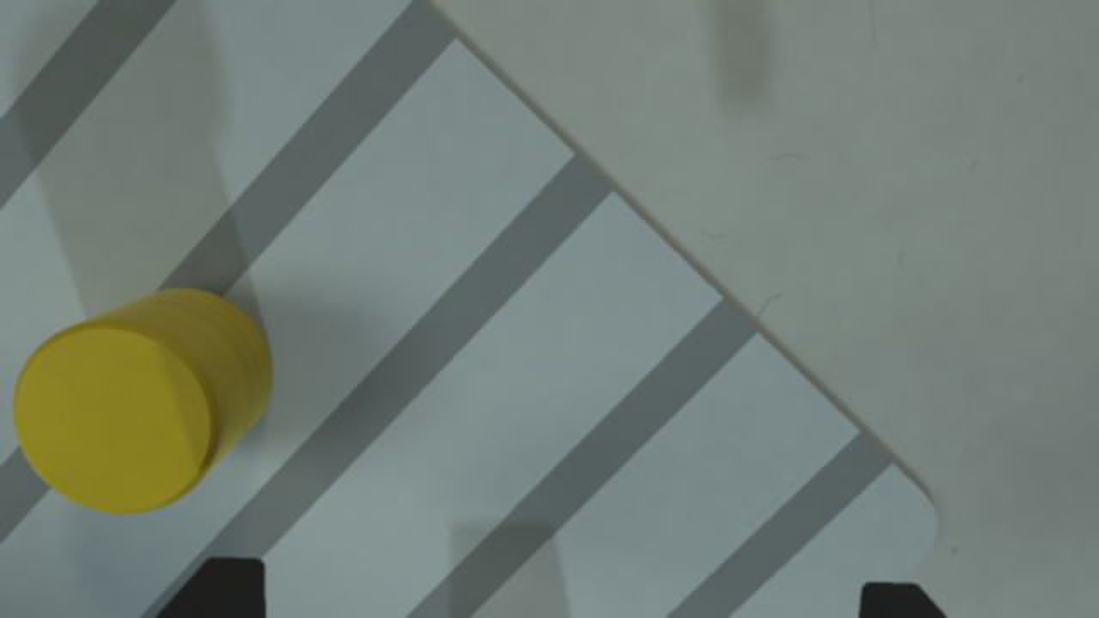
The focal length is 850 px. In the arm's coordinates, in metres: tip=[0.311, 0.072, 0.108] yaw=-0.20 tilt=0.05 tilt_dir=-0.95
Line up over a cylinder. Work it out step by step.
Cylinder: pixel (141, 399)
Spot straight below the gripper: (551, 487)
Gap right in the picture ≈ -0.071 m
Gap up in the picture ≈ 0.028 m
Picture right, in the arm's axes = (cos(yaw), sin(yaw)) = (cos(-0.20), sin(-0.20)) = (0.980, -0.199)
Picture up, in the arm's axes = (-sin(yaw), cos(yaw)) = (0.199, 0.980)
Move = gap right × picture right + gap up × picture up = -0.071 × (0.980, -0.199) + 0.028 × (0.199, 0.980) = (-0.064, 0.042) m
Target = tip + move = (0.311, 0.072) + (-0.064, 0.042) = (0.247, 0.114) m
Distance to move = √((-0.064)² + 0.042²) = 0.077 m
Lined up before moving (within 0.02 m)? 0.077 ≥ 0.02, so no
